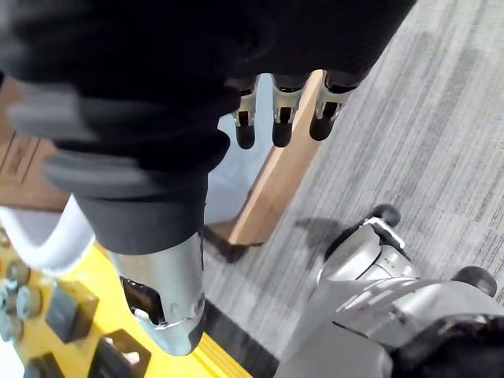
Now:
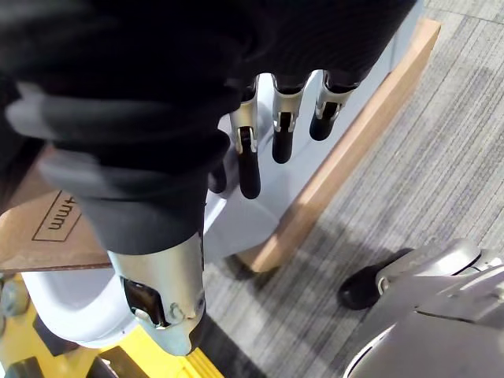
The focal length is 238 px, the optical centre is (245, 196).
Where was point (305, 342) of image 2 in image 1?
[295, 310]
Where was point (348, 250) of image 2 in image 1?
[323, 220]
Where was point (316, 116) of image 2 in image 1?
on the gripper
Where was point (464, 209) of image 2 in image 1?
[423, 164]
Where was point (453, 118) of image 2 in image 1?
[404, 83]
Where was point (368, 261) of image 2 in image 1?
[342, 226]
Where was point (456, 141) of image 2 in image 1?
[408, 104]
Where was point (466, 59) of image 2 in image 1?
[409, 27]
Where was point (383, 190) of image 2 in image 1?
[349, 160]
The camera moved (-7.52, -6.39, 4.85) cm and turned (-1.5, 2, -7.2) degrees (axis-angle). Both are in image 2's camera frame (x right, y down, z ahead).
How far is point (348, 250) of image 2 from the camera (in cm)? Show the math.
Match in image 1: (323, 220)
Lens distortion: small
With the camera's turn undone = (323, 220) rotated by (1.5, -2, 7.2) degrees = (311, 222)
Shift in x = 311 − 348 = -37 px
Pixels from centre = 311 − 245 = 66 px
Depth = (focal length × move right − pixels from centre × move ahead) / shift = (238 × (-7.52) − 66 × 4.85) / (-37) = (-1789.76 − 320.1) / (-37) = -2109.86 / (-37) = 57.0 cm
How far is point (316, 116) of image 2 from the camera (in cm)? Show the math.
Match in image 1: it moves with the camera, so can't triangulate
Estimated depth ≈ 14.4 cm
